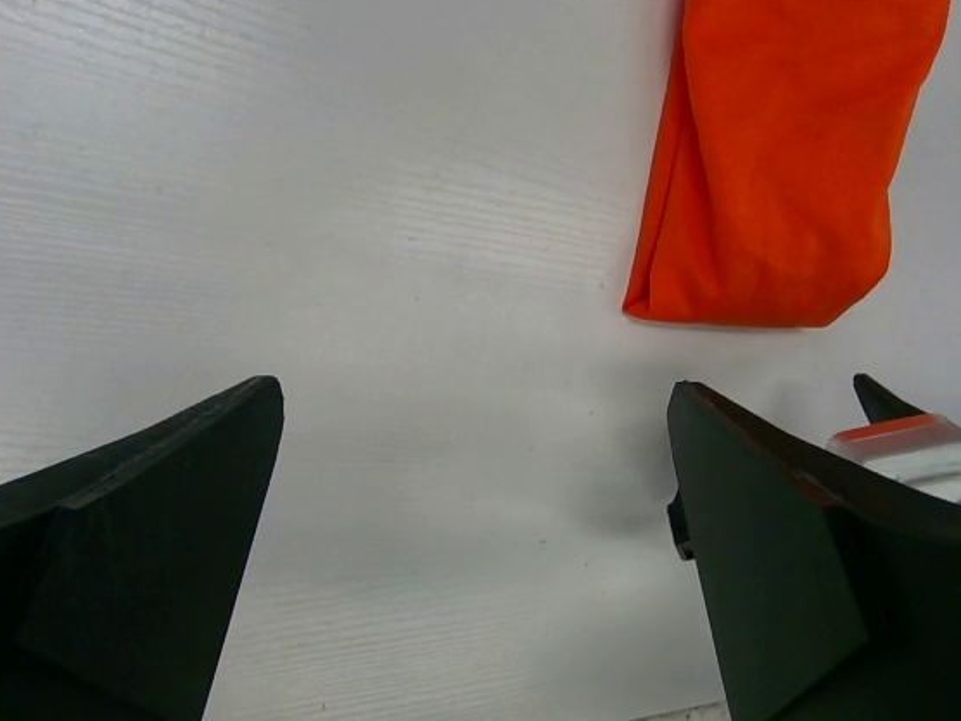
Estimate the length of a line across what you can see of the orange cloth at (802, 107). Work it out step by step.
True span ~ 12.5 cm
Opposite edges: (670, 81), (906, 128)
Span in the image = sqrt((906 - 670)**2 + (128 - 81)**2) = 241 px
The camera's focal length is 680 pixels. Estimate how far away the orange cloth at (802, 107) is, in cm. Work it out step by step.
Distance from the camera = focal length * true span / span in the image = 680 * 12.5 / 241 = 35.3 cm
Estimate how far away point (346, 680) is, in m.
0.32
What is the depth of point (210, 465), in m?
0.11
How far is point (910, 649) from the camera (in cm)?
6.3
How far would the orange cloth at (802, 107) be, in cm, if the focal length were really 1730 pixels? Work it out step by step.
Distance from the camera = focal length * true span / span in the image = 1730 * 12.5 / 241 = 89.7 cm
